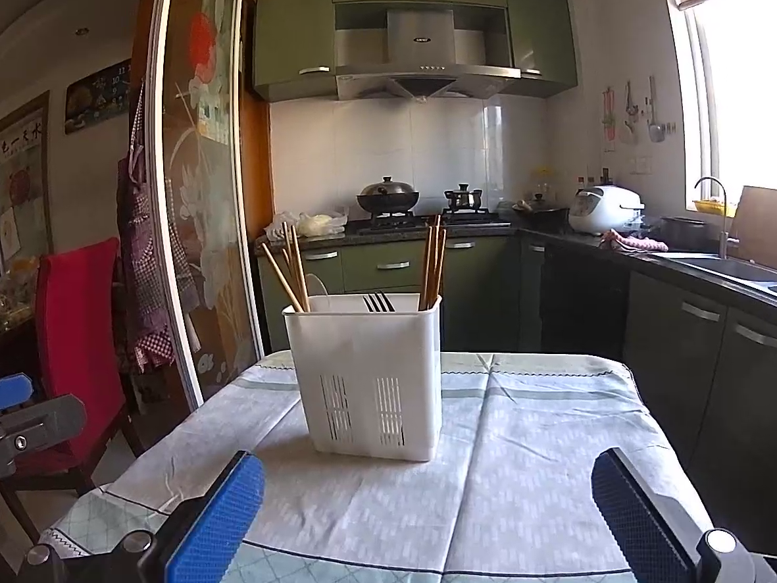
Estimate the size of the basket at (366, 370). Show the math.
Physical span ≈ 16.5 cm
Edge pixels: (361, 295), (363, 454)
Apparent span = √((363 - 361)² + (454 - 295)²) = 159 px
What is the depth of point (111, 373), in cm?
107.0
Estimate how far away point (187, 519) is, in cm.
7.6
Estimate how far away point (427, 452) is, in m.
0.40
